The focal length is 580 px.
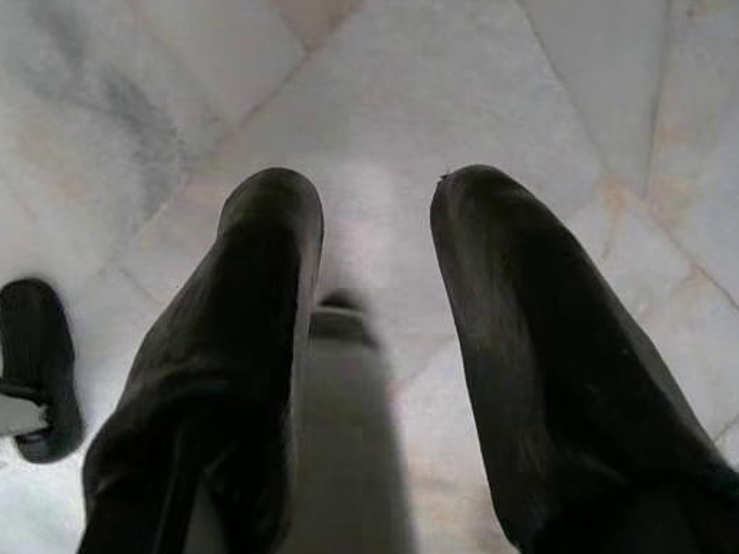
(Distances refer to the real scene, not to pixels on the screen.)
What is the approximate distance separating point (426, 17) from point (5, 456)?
66.7 cm

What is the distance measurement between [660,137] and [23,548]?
33.46 inches

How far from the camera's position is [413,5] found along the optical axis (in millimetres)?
611

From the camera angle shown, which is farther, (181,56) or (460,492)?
(460,492)

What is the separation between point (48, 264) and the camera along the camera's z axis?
61.3 cm

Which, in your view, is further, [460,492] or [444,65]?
[460,492]

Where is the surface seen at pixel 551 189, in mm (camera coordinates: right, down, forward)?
(202, -98, 643)

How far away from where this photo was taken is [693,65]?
25.25 inches

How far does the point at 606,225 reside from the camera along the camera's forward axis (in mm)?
653

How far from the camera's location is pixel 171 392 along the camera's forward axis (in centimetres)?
9.2

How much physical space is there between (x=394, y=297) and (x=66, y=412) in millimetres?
361

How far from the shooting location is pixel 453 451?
0.67m

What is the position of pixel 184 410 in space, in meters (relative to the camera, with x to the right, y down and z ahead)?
(-0.029, 0.021, 0.091)

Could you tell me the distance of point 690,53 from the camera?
0.64 meters

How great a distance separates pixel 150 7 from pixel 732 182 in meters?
0.68

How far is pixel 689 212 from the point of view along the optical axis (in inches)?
25.96

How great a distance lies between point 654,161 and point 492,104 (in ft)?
0.65

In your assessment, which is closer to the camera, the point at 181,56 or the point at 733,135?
the point at 181,56

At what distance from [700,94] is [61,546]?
2.884 ft

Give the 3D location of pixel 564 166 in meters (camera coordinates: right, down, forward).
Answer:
(0.216, -0.124, 0.641)

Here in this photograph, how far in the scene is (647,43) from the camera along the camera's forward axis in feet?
2.08
